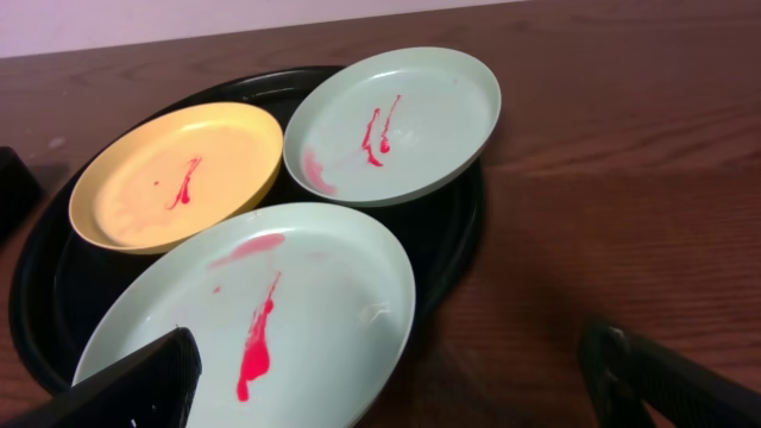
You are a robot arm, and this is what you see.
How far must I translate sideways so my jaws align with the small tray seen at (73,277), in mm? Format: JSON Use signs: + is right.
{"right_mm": -232}
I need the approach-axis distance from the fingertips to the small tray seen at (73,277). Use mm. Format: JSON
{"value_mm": 170}
